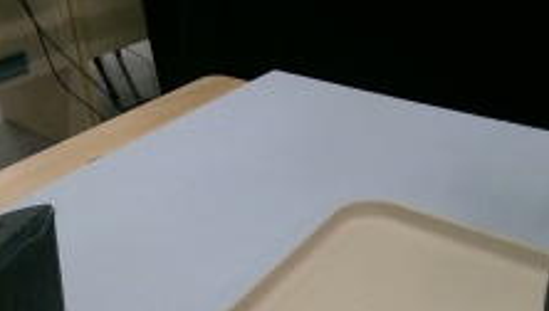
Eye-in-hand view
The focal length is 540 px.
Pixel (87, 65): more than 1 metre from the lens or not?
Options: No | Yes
Yes

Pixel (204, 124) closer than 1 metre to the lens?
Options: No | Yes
Yes

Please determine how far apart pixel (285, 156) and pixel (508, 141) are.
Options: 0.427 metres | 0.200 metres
0.200 metres

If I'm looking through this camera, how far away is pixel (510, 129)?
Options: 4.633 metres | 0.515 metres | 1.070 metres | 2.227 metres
0.515 metres

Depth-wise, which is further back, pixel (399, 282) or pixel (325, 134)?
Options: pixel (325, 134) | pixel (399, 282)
pixel (325, 134)

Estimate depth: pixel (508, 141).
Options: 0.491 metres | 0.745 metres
0.491 metres

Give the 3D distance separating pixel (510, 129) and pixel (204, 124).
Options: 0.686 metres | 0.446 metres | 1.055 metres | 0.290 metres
0.290 metres

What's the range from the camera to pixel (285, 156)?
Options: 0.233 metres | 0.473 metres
0.473 metres

